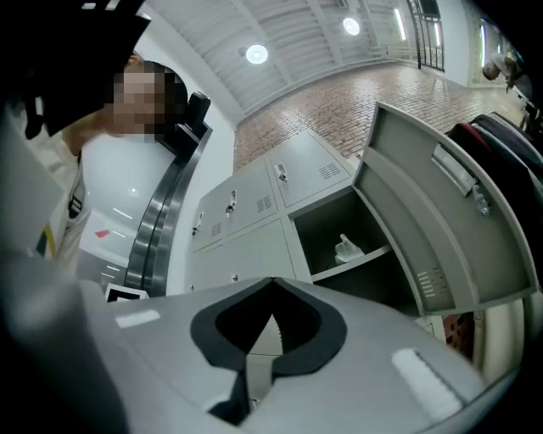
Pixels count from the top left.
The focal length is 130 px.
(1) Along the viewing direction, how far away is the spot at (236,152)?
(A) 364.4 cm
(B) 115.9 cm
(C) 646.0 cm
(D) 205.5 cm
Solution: D
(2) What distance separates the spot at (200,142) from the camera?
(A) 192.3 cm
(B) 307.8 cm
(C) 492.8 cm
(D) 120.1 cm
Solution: D
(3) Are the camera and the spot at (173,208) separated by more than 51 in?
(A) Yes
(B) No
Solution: B
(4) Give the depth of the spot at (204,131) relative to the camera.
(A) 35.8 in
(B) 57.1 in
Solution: B
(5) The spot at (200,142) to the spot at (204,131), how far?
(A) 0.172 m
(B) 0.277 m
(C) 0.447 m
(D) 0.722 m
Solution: C
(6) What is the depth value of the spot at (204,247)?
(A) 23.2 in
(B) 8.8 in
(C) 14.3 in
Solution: A
